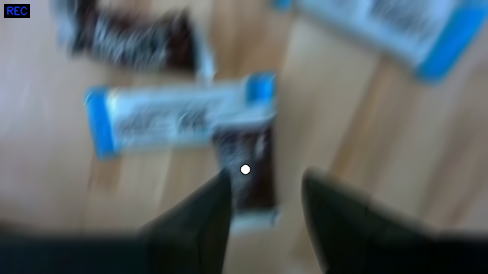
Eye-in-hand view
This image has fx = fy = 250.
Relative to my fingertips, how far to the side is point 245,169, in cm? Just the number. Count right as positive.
-1.0
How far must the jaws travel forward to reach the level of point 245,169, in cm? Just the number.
2.4
